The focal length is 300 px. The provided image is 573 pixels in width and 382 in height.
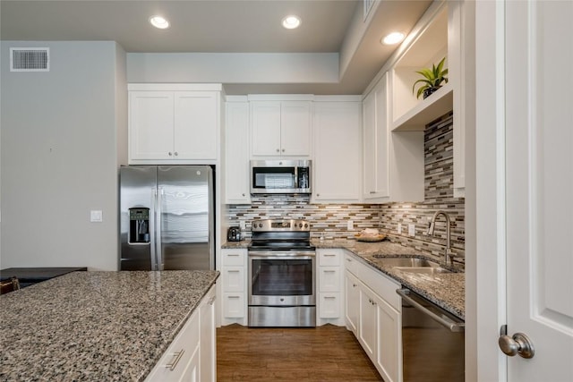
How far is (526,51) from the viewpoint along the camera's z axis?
30.6 inches

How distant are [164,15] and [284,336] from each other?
10.0 ft

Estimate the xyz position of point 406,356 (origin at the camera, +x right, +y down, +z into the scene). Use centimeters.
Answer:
(66, 91, 165)

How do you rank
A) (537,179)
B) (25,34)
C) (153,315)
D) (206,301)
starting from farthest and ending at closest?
1. (25,34)
2. (206,301)
3. (153,315)
4. (537,179)

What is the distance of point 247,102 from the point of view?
11.4 ft

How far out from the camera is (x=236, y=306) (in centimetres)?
312

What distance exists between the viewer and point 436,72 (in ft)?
6.30

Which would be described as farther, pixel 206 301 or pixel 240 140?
pixel 240 140

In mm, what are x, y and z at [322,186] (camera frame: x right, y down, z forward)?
(421, -52, 3492)

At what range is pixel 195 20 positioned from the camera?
2561 millimetres

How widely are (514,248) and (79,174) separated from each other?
3335 millimetres

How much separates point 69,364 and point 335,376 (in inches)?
78.0

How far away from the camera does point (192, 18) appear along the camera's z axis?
8.32 feet

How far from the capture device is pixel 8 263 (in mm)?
2854

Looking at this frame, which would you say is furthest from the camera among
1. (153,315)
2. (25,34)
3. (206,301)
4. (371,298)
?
(25,34)

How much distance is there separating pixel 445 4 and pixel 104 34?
9.27 feet

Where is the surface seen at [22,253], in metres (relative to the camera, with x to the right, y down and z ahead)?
(-2.51, 0.60, 2.86)

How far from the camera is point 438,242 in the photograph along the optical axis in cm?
233

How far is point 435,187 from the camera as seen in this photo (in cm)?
241

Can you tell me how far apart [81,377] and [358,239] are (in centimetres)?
299

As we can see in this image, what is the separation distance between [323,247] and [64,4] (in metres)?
3.05

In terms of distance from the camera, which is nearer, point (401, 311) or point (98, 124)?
point (401, 311)

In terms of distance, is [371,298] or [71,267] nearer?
[371,298]
